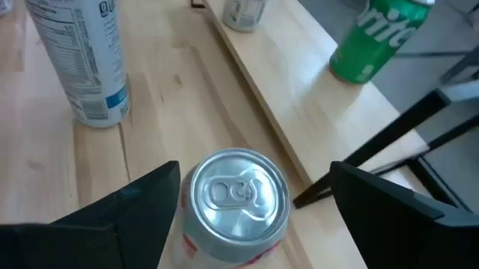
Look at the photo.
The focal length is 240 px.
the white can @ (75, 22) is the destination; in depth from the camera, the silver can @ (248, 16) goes closer
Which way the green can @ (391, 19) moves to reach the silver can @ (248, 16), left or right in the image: left.
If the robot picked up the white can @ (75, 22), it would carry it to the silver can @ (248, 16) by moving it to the right in the frame.
